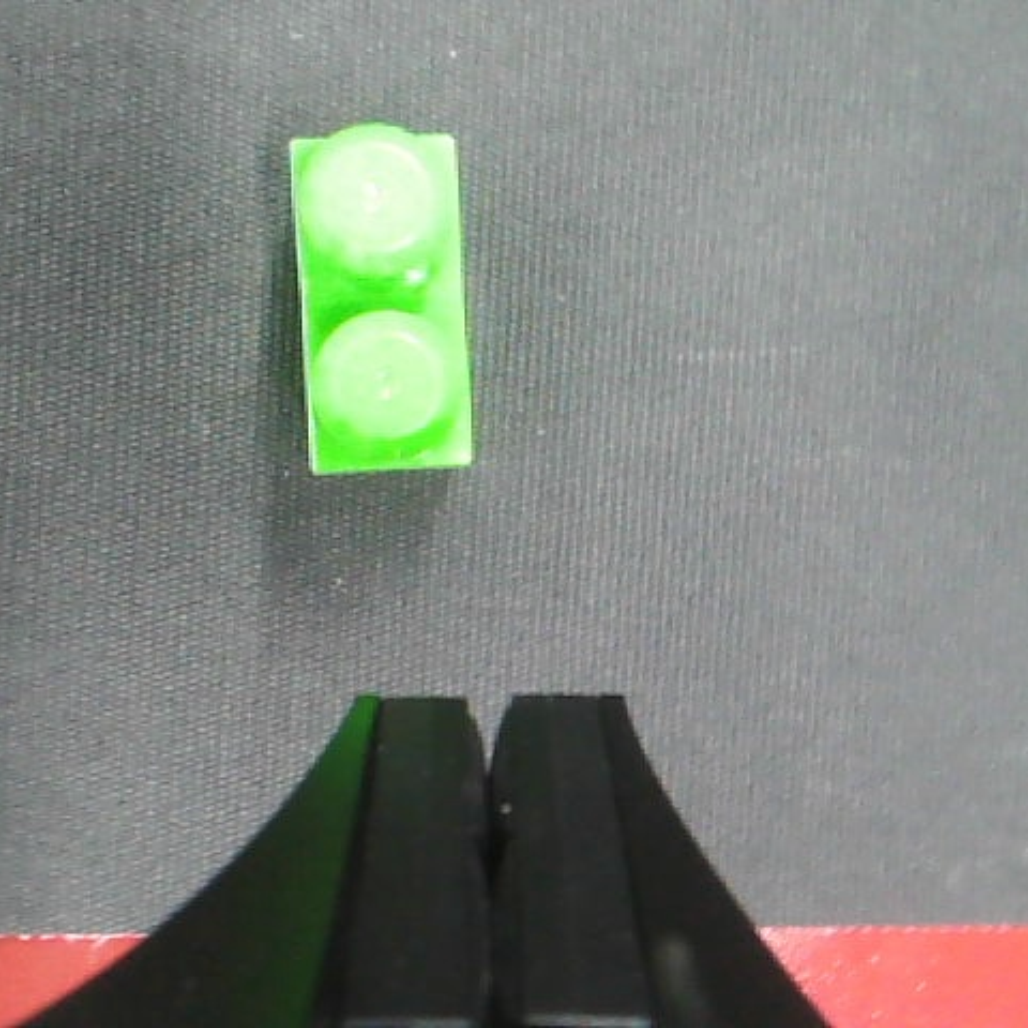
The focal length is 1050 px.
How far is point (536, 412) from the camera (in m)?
0.240
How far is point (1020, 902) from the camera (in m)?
0.256
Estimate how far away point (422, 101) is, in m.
0.236
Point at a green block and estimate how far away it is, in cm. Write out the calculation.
Position in the image: (378, 204)
Edge pixels: (371, 124), (393, 468)
Size in pixels = √((393 − 371)² + (468 − 124)²) = 345 px
Physical size ≈ 6.2 cm
Depth = focal length × physical size / size in pixels = 1050 × 6.2 / 345 = 18.9 cm
